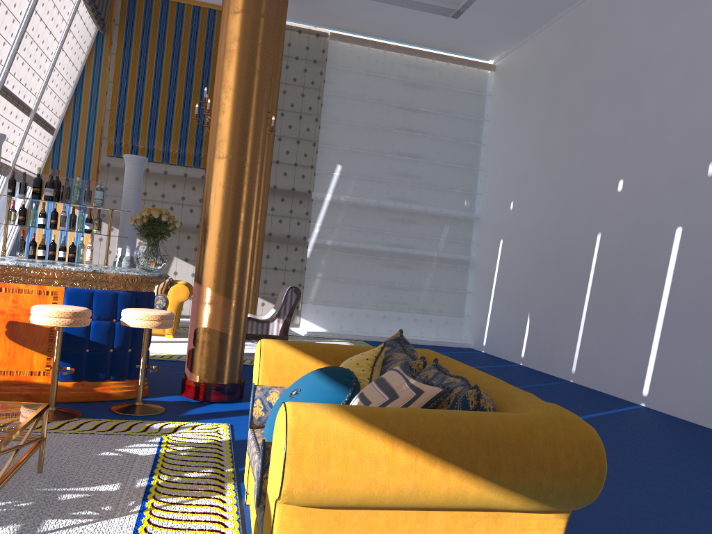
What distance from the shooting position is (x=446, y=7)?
1072cm

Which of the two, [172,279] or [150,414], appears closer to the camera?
[150,414]

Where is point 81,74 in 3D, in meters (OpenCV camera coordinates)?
(-5.03, -3.47, 10.78)

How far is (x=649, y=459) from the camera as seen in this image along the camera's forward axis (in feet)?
16.0

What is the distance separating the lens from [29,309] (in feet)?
15.4

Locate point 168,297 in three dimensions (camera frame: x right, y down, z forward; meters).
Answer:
(-2.99, 0.35, 9.18)

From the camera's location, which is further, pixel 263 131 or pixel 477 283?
pixel 477 283

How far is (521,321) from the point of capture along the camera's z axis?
10.5 metres

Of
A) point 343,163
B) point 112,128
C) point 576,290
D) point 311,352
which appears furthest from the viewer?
point 343,163

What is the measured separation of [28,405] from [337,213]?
9.44 metres

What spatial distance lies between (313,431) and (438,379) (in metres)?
0.80

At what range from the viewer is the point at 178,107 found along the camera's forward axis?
1107 centimetres

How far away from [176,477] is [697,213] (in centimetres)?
614

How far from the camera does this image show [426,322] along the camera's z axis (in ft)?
40.4

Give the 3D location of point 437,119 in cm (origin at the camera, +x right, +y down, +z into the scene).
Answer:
(136, -306, 1228)

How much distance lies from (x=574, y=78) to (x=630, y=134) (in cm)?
191

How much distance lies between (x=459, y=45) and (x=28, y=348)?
9.81m

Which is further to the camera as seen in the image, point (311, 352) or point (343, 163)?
point (343, 163)

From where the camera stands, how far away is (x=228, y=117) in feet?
17.4

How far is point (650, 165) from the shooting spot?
772 centimetres

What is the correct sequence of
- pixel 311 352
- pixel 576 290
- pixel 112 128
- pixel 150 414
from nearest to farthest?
1. pixel 311 352
2. pixel 150 414
3. pixel 576 290
4. pixel 112 128

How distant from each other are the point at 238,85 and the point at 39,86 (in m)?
5.54

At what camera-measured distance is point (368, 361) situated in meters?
2.81
